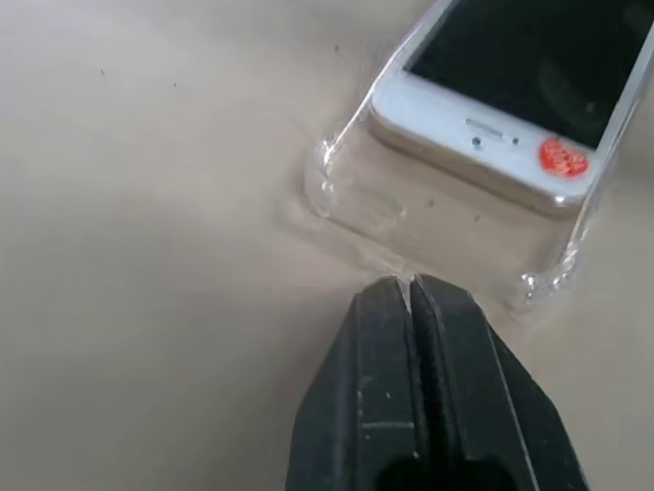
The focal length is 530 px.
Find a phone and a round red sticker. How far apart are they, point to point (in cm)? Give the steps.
Phone: at (513, 86), depth ≈ 12.4 cm
Round red sticker: at (564, 160), depth ≈ 11.5 cm
Offset in the image plane ≈ 2.1 cm
Depth offset = 12.4 - 11.5 = 0.9 cm
Total distance = sqrt(offset in the image plane^2 + depth offset^2) = sqrt(2.1^2 + 0.9^2) = 2.3 cm
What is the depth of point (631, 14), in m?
0.137
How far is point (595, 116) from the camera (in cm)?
12.1
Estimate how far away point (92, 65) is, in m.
0.127
